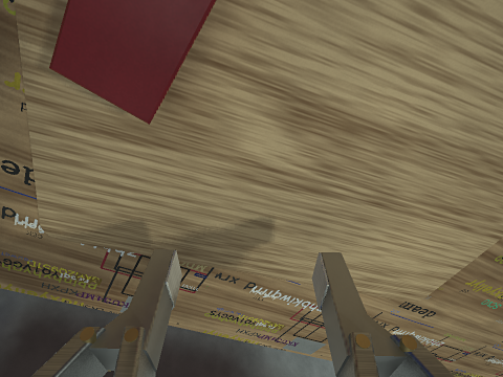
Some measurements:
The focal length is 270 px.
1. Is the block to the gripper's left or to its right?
Left
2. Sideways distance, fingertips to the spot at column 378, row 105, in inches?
Right: 2.2 inches
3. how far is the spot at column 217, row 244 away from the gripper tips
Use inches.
1.6 inches
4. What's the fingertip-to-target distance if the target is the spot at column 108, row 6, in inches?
4.3 inches
